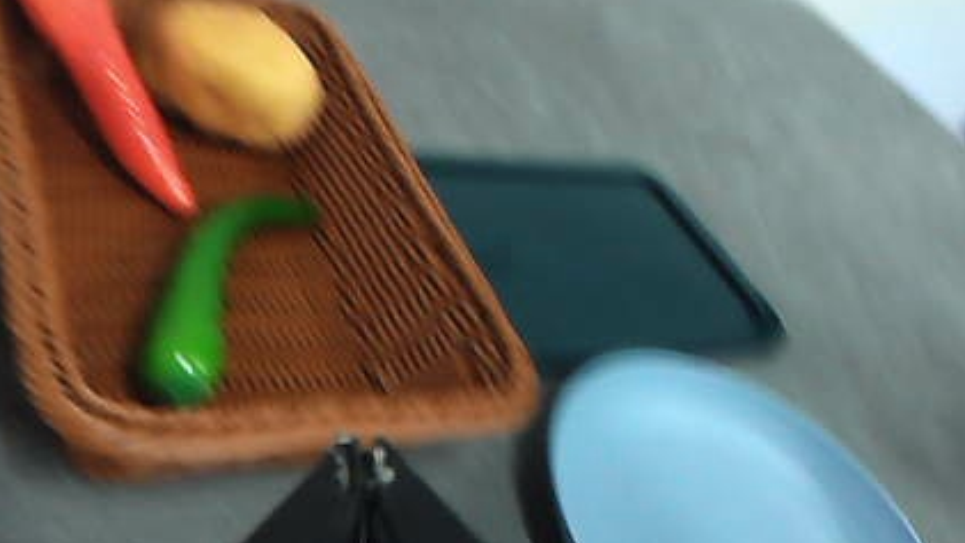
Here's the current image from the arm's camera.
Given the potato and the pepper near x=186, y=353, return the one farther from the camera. The potato.
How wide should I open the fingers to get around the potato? About 62 mm.
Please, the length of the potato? About 88 mm.
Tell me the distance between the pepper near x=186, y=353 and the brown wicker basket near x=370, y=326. About 111 mm.
